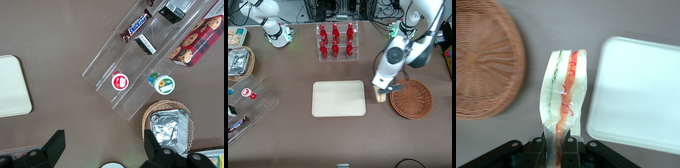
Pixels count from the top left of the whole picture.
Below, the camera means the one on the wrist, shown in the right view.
If I'm looking through this camera, how far away is point (647, 26)? Measure in mm. Number only. 313
The sandwich at (563, 104) or the cream tray at (637, 94), farther from camera? cream tray
What is the distance between the sandwich at (563, 104) and the cream tray at (637, 94), measured point to point? Measure in mm. Number only. 271
